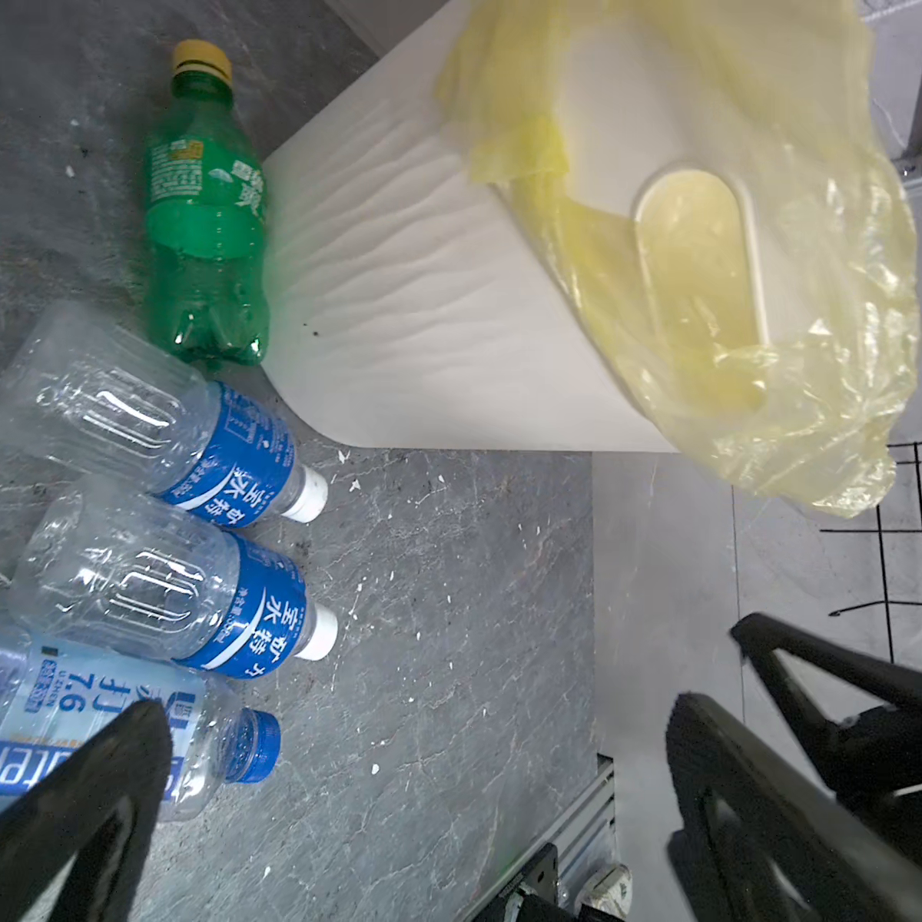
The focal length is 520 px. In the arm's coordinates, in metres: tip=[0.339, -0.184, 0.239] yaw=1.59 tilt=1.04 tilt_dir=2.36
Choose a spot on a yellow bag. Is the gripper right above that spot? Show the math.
Yellow bag: pixel (742, 296)
Going straight down, the gripper lands at: (72, 631)
Error right in the image ≈ 0.096 m
Error up in the image ≈ 0.098 m
Image right, in the arm's axes = (cos(yaw), sin(yaw)) = (cos(1.59), sin(1.59)) = (-0.019, 1.000)
Image up, in the arm's axes = (-sin(yaw), cos(yaw)) = (-1.000, -0.019)
Move = error right × image right + error up × image up = 0.096 × (-0.019, 1.000) + 0.098 × (-1.000, -0.019) = (-0.100, 0.094) m
Goal = tip + move = (0.339, -0.184) + (-0.100, 0.094) = (0.239, -0.090) m
Length of the move = √((-0.100)² + 0.094²) = 0.137 m
Lined up (within 0.02 m)? 0.137 ≥ 0.02, so no
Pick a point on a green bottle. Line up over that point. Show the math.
Green bottle: pixel (204, 177)
Going straight down, the gripper lands at: (72, 631)
Error right in the image ≈ 0.033 m
Error up in the image ≈ 0.194 m
Image right, in the arm's axes = (cos(yaw), sin(yaw)) = (cos(1.59), sin(1.59)) = (-0.019, 1.000)
Image up, in the arm's axes = (-sin(yaw), cos(yaw)) = (-1.000, -0.019)
Move = error right × image right + error up × image up = 0.033 × (-0.019, 1.000) + 0.194 × (-1.000, -0.019) = (-0.195, 0.029) m
Goal = tip + move = (0.339, -0.184) + (-0.195, 0.029) = (0.144, -0.155) m
Length of the move = √((-0.195)² + 0.029²) = 0.197 m
Lined up already (within 0.02 m)? 0.197 ≥ 0.02, so no
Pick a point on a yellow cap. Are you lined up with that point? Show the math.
Yellow cap: pixel (194, 55)
Going straight down, the gripper lands at: (72, 631)
Error right in the image ≈ 0.031 m
Error up in the image ≈ 0.268 m
Image right, in the arm's axes = (cos(yaw), sin(yaw)) = (cos(1.59), sin(1.59)) = (-0.019, 1.000)
Image up, in the arm's axes = (-sin(yaw), cos(yaw)) = (-1.000, -0.019)
Move = error right × image right + error up × image up = 0.031 × (-0.019, 1.000) + 0.268 × (-1.000, -0.019) = (-0.269, 0.026) m
Goal = tip + move = (0.339, -0.184) + (-0.269, 0.026) = (0.070, -0.158) m
Length of the move = √((-0.269)² + 0.026²) = 0.270 m
Lined up (within 0.02 m)? 0.270 ≥ 0.02, so no
